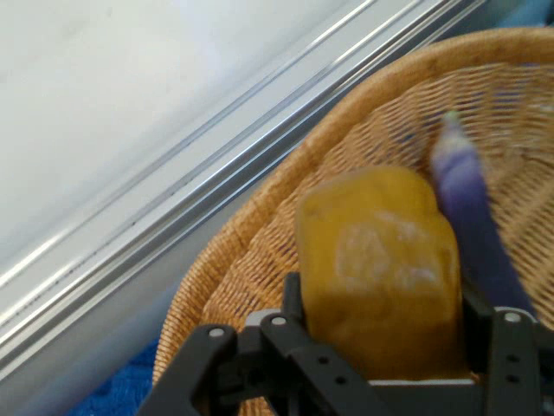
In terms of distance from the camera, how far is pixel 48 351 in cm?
44.6

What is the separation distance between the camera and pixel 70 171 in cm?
45.1

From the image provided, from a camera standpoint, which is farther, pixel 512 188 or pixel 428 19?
pixel 428 19

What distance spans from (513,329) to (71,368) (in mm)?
444

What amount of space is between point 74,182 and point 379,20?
0.991ft

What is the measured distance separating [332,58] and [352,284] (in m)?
0.346

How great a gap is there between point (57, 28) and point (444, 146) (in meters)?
0.286

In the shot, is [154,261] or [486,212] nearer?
[486,212]

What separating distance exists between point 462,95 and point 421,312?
0.236m

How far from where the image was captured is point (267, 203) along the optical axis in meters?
0.314

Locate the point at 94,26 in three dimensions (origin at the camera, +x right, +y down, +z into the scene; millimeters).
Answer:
(-137, -136, 396)

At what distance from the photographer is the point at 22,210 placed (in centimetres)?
45.1

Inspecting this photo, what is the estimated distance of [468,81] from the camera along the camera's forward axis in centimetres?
33.8

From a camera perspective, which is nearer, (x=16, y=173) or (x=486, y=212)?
(x=486, y=212)

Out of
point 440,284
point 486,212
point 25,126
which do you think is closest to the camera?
point 440,284

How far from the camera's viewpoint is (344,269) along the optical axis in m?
0.149

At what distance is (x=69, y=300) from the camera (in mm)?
431

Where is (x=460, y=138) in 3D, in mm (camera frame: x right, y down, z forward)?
(114, -43, 329)

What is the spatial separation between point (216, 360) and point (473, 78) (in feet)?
0.926

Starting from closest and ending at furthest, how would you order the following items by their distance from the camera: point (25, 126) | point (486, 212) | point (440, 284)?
point (440, 284), point (486, 212), point (25, 126)

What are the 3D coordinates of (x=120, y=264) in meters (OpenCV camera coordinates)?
(-0.131, 0.048, 0.438)

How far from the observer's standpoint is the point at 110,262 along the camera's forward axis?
17.10 inches

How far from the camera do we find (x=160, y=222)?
436mm
